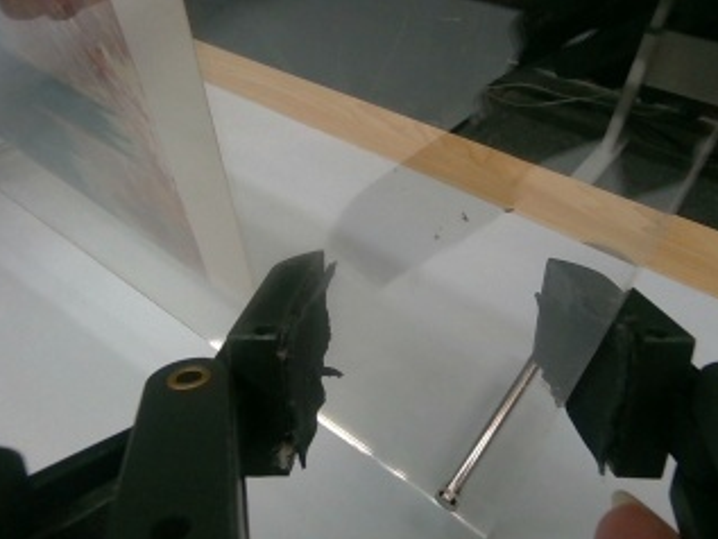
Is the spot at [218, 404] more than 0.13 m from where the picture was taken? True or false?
false

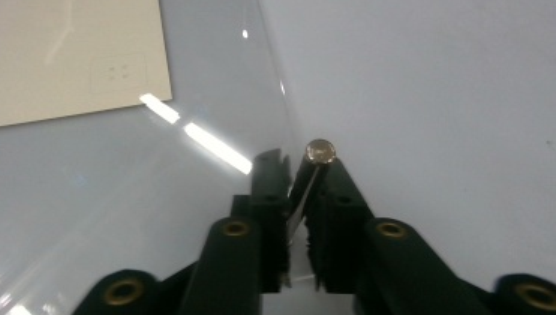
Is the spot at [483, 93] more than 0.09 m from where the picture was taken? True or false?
true

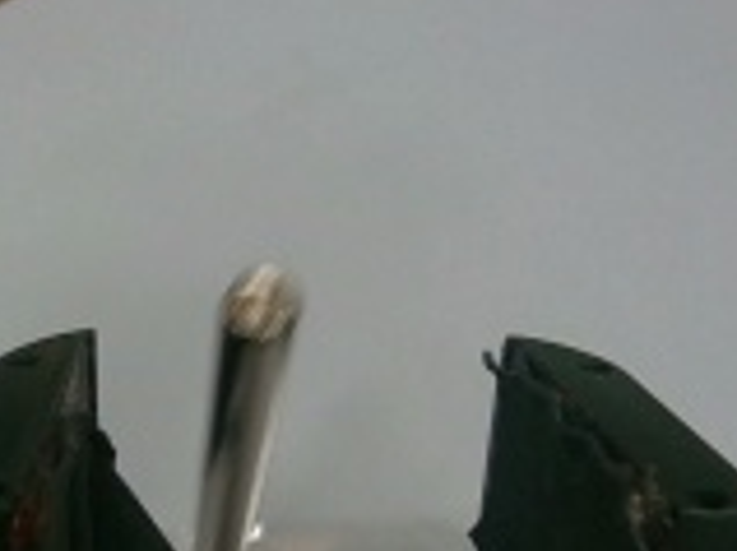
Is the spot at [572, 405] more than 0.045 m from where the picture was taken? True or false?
true

